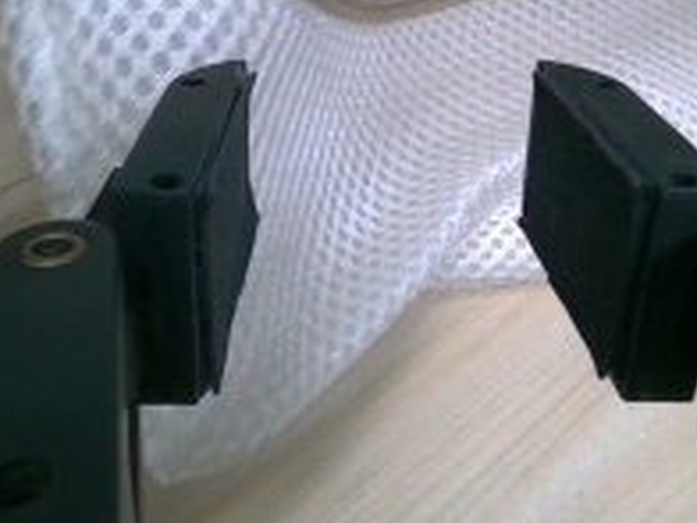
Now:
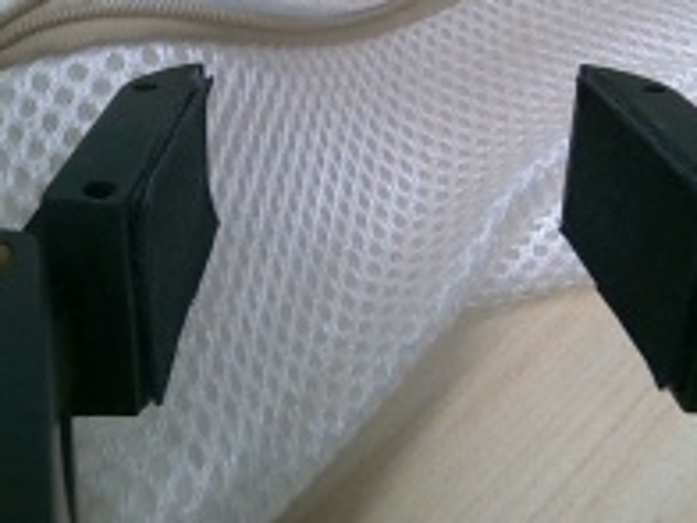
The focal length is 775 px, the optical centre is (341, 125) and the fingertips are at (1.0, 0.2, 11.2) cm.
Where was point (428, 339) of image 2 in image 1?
[397, 307]
